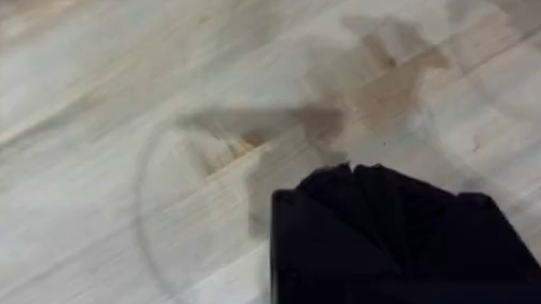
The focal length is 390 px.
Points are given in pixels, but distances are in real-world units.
Query: Kindly provide the distance between the spot at 207,238 and the spot at 434,127.
Result: It's about 273 mm.
Query: Depth of the spot at 68,235 from the viewer?
Result: I'd estimate 411 mm.
Query: Depth of the spot at 129,286 from the viewer?
Result: I'd say 414 mm.
Query: distance camera the spot at 207,238
Result: I'd say 419 mm.
Query: Taking depth into account, what's the distance between the spot at 421,86 and the spot at 129,286?
Result: About 379 mm, straight-line.
Query: Which one is closer to the lens, the spot at 434,127 or the spot at 428,263, in this image?
Result: The spot at 428,263, by the look of it.
